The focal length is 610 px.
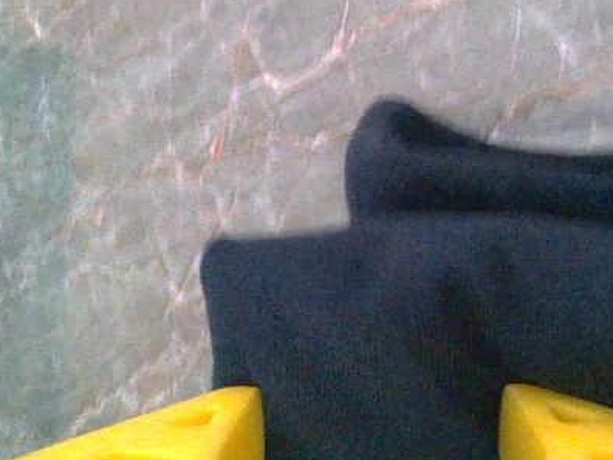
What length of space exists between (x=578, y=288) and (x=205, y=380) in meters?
0.147

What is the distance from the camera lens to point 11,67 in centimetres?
28.5

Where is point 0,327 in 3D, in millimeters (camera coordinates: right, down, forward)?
(-136, 43, 291)

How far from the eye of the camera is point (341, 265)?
0.102 meters

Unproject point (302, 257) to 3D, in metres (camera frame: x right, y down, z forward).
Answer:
(0.000, 0.005, 0.106)

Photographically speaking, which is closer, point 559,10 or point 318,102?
point 559,10

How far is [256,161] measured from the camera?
19.0 cm

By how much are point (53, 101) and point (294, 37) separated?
132 mm

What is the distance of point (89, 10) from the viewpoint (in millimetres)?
247

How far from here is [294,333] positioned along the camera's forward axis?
98 mm

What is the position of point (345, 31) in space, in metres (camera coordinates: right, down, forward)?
(0.011, -0.056, 0.167)

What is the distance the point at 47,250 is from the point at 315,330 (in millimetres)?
202

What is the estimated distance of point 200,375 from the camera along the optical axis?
20.8 cm

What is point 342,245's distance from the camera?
10.5cm

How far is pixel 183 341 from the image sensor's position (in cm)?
21.3

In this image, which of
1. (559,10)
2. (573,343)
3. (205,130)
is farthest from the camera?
(205,130)

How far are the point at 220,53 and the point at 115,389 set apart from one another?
0.130 metres

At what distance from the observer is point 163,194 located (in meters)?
0.218

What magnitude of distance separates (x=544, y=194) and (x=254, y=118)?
0.337 feet

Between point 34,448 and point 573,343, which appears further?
point 34,448

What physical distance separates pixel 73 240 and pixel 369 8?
6.18 inches

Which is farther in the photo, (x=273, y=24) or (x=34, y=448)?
(x=34, y=448)

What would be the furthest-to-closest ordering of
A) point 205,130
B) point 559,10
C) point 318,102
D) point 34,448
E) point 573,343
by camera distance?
point 34,448 → point 205,130 → point 318,102 → point 559,10 → point 573,343
